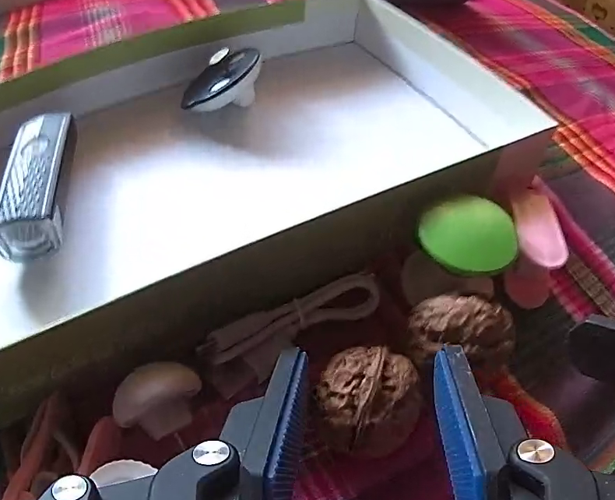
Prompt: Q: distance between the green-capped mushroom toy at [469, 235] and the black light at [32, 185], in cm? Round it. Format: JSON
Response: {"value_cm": 15}

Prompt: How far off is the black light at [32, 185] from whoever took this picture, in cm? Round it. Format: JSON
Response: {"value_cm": 16}

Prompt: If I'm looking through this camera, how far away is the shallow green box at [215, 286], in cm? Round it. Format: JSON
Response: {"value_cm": 13}

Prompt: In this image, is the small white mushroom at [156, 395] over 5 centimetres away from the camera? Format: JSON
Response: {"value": true}

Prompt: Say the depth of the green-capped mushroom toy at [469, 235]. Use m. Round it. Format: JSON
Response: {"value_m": 0.14}

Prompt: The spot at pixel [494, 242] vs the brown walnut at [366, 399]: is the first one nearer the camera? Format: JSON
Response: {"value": false}

